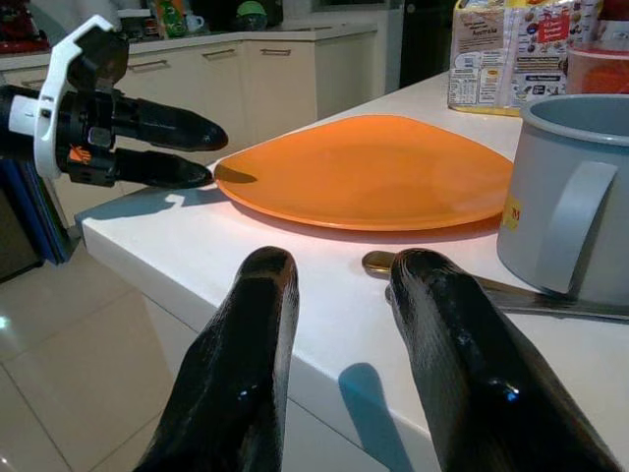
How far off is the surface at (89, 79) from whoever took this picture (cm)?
It's about 25.5 cm away.

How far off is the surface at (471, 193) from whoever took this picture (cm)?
It's about 27.2 cm away.

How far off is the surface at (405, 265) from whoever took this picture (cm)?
It's about 9.3 cm away.

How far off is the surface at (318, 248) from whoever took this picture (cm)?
It's about 23.3 cm away.

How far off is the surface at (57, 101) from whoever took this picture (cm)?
It's about 23.3 cm away.

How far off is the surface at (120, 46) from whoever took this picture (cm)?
It's about 27.8 cm away.

